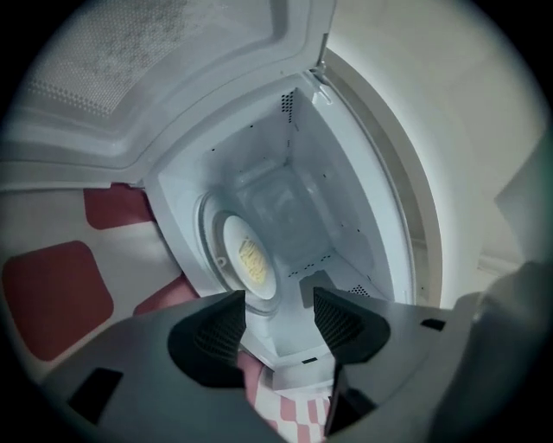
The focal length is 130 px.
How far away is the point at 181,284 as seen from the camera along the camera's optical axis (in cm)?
12.7

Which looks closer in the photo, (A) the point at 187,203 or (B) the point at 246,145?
(A) the point at 187,203

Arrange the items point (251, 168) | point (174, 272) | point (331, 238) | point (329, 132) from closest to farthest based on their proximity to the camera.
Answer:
point (329, 132), point (174, 272), point (251, 168), point (331, 238)

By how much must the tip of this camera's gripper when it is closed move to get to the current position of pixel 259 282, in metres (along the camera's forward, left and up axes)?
(0.086, 0.037, -0.038)

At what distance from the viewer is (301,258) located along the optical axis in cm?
37.7

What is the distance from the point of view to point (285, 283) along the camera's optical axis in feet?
1.055

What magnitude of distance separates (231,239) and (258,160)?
194 mm

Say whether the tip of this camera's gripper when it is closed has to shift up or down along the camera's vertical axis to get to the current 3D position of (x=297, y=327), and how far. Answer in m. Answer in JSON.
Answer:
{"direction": "down", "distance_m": 0.110}

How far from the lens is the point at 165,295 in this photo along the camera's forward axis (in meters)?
0.102

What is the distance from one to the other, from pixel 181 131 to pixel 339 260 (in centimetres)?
36.4

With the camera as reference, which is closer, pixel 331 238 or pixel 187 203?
pixel 187 203

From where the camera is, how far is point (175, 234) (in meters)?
0.119

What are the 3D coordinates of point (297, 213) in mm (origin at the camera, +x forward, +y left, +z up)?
(367, -56, 32)

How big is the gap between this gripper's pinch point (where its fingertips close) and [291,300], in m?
0.174

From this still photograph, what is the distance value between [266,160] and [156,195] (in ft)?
0.801

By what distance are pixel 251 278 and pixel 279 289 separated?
13.0 centimetres

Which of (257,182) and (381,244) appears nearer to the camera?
(381,244)

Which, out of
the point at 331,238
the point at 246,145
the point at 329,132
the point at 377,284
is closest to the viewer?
the point at 329,132

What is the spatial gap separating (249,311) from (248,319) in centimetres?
1.2

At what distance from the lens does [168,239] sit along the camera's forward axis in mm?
119

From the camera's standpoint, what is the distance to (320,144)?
0.442 feet

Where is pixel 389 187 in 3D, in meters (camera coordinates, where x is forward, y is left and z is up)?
(0.102, -0.108, 0.036)

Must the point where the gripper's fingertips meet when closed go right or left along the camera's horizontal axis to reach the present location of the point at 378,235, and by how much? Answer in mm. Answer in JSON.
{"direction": "right", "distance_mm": 94}

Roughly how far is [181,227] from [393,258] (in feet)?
0.753

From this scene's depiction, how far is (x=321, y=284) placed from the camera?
0.839 ft

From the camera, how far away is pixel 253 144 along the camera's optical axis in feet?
0.685

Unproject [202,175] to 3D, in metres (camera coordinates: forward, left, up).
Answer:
(0.187, 0.122, 0.080)
